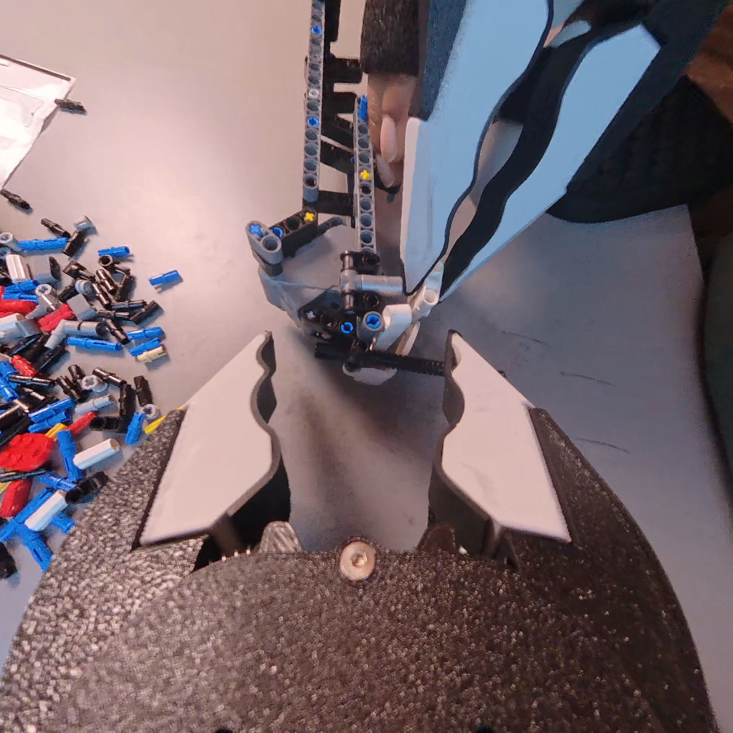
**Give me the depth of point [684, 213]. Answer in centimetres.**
Estimated at 23 centimetres.

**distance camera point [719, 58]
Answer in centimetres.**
Point [719, 58] sits about 27 centimetres away.

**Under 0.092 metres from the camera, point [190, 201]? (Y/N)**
N

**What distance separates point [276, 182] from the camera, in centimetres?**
21 centimetres or so.

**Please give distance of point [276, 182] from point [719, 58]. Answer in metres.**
0.41 metres

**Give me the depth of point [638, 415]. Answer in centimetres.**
Close to 18 centimetres.

